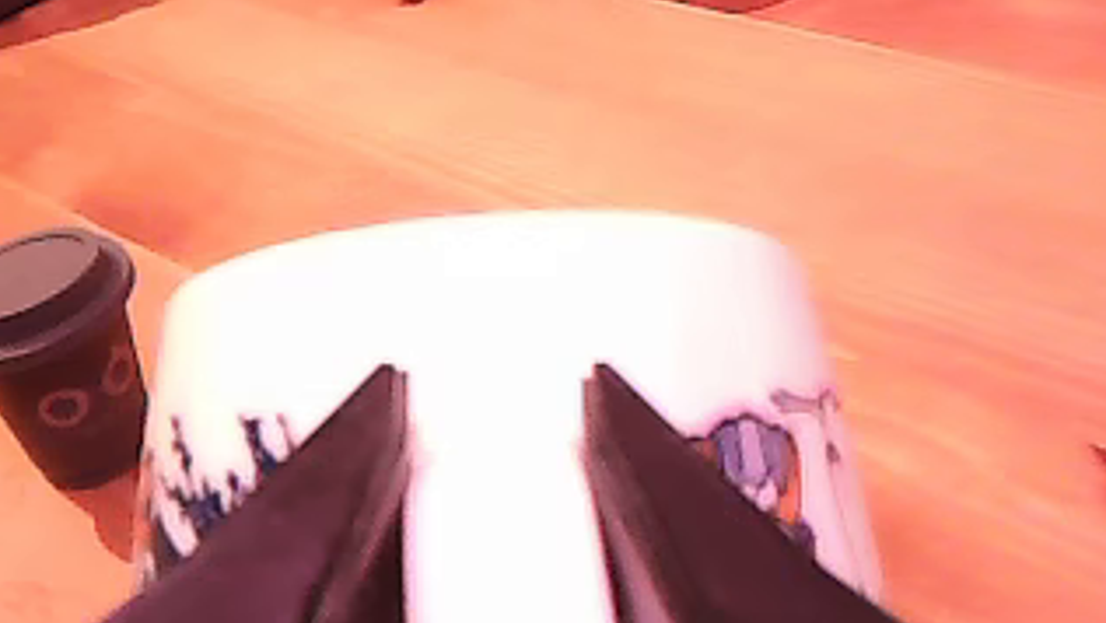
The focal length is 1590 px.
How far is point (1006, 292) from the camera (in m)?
0.28
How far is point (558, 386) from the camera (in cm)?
14.0
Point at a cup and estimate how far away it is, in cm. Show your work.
Position in the image: (29, 320)
Endpoints: (2, 409), (132, 292)
Apparent size = √((132 − 2)² + (409 − 292)²) = 175 px
Physical size ≈ 3.1 cm
Distance = focal length × physical size / apparent size = 1590 × 3.1 / 175 = 28.2 cm
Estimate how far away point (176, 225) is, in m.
0.37
